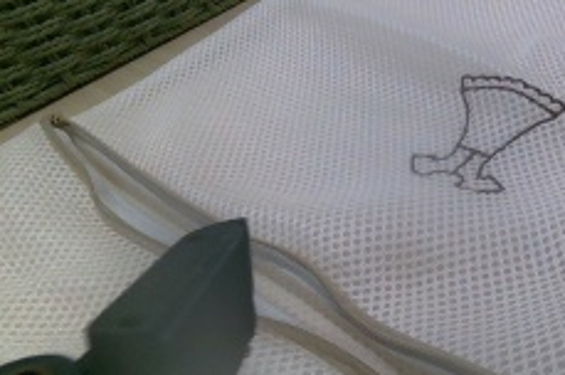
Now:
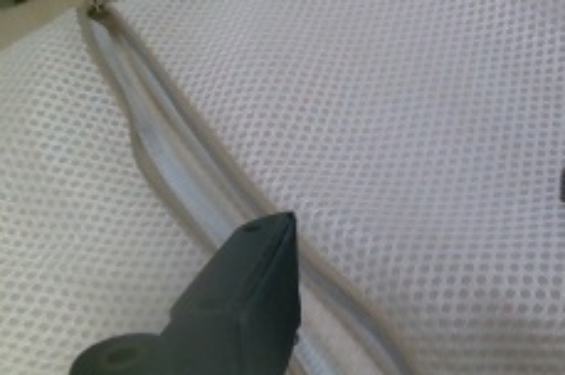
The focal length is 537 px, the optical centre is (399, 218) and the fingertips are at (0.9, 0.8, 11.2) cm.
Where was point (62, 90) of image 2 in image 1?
[29, 176]
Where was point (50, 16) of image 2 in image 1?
[16, 133]
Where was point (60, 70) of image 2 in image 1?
[26, 163]
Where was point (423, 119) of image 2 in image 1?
[310, 147]
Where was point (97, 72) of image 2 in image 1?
[60, 158]
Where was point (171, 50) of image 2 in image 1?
[117, 138]
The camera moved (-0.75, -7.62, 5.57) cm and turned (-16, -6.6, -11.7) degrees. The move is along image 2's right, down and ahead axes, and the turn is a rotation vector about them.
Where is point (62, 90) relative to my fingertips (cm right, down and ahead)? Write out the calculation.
Match in image 1: (29, 176)
Lens distortion: small
Without the rotation = (29, 176) rotated by (16, 6.6, 11.7) degrees = (120, -44)
Parallax in y = -44 − 90 = -134 px
Pixels from centre = -44 − 218 = -262 px
Depth = (focal length × move down − pixels from centre × move ahead) / parallax = (537 × (-7.62) − (-262) × 5.57) / (-134) = (-4091.94 − (-1459.34)) / (-134) = -2632.6 / (-134) = 19.6 cm
Right of the camera = (x − centre x) × depth / focal length = (62 − 399) × 19.6 / 537 = -12.3 cm
Down from the camera = (y − centre y) × depth / focal length = (90 − 218) × 19.6 / 537 = -4.7 cm
From the fingertips = (right, down, depth) − fingertips = (-12.3, -4.7, 19.6) − (0.9, 0.8, 11.2) = (-13.2, -5.5, 8.4) cm
Would the fingertips close on that exact spot? no
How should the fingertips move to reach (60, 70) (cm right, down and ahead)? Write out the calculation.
Match in image 1: (26, 163)
Lens distortion: small
Without the rotation = (26, 163) rotated by (16, 6.6, 11.7) degrees = (117, -59)
Parallax in y = -59 − 70 = -129 px
Pixels from centre = -59 − 218 = -277 px
Depth = (focal length × move down − pixels from centre × move ahead) / parallax = (537 × (-7.62) − (-277) × 5.57) / (-129) = (-4091.94 − (-1542.89)) / (-129) = -2549.05 / (-129) = 19.8 cm
Right of the camera = (x − centre x) × depth / focal length = (60 − 399) × 19.8 / 537 = -12.5 cm
Down from the camera = (y − centre y) × depth / focal length = (70 − 218) × 19.8 / 537 = -5.5 cm
From the fingertips = (right, down, depth) − fingertips = (-12.5, -5.5, 19.8) − (0.9, 0.8, 11.2) = (-13.4, -6.3, 8.6) cm
Would the fingertips close on that exact spot? no
